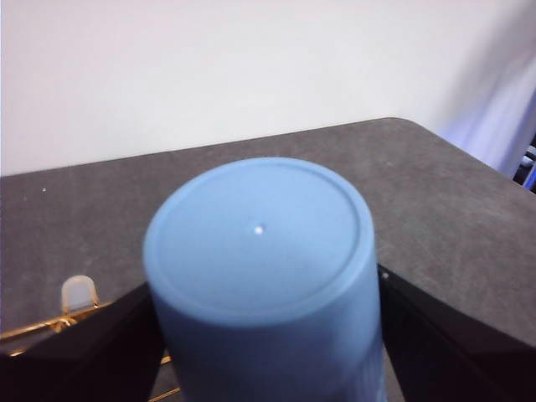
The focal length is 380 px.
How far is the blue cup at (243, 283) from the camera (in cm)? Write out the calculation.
Physical size: about 5.3 cm
Opposite edges: (151, 289), (376, 276)
Size in the image = sqrt((376 - 151)^2 + (289 - 276)^2) = 225 px
Distance = focal length * physical size / size in the image = 380 * 5.3 / 225 = 9.0 cm
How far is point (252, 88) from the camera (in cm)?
67.3
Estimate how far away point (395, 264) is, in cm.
51.5
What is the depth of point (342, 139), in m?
0.803
